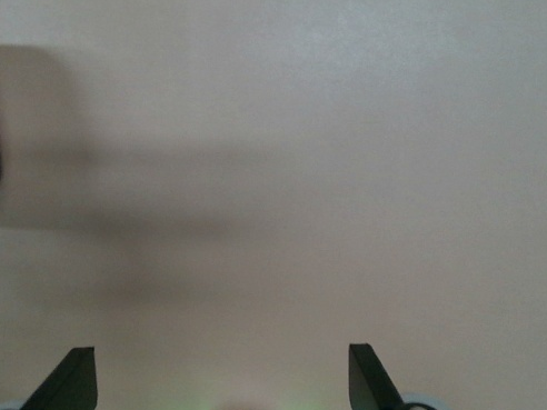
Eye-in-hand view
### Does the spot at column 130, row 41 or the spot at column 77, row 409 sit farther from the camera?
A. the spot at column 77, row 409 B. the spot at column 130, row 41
B

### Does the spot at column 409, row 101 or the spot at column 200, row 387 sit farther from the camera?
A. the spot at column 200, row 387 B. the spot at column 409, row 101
A

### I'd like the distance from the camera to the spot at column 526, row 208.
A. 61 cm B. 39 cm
A

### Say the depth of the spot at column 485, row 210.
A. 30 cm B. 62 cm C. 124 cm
B

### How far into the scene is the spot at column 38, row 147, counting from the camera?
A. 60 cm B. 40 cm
A

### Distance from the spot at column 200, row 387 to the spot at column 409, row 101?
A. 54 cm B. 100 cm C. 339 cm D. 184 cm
A

